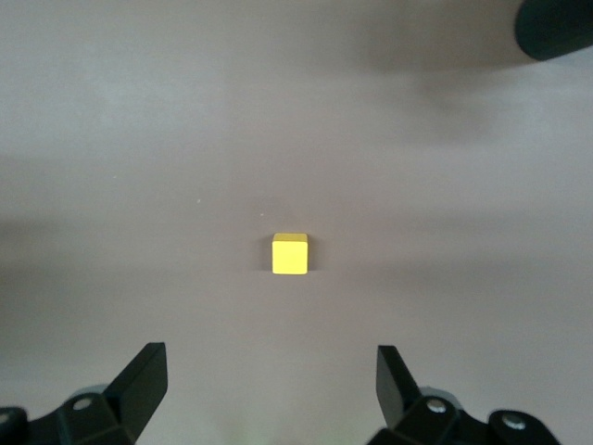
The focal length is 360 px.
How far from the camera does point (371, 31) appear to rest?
1.618 ft

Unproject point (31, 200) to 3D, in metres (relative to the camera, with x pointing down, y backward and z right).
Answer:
(-0.036, -0.551, -0.415)

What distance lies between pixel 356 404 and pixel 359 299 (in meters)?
0.200

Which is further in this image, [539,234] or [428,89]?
[539,234]

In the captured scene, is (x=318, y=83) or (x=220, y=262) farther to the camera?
(x=220, y=262)

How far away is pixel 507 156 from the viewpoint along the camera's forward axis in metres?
0.530

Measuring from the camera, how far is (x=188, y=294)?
0.584 metres

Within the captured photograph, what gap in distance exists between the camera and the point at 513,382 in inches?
24.24

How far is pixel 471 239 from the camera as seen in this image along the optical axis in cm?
55.9

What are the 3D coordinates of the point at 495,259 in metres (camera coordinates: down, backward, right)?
(0.056, -0.566, 0.312)

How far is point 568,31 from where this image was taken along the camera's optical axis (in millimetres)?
403

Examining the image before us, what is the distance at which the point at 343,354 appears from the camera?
0.607 metres

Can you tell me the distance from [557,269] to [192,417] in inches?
26.32

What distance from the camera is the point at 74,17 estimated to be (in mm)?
491

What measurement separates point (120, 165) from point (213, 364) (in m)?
0.360

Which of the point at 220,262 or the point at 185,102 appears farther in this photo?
the point at 220,262

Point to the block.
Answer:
(289,253)

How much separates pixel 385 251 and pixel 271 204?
0.195 meters
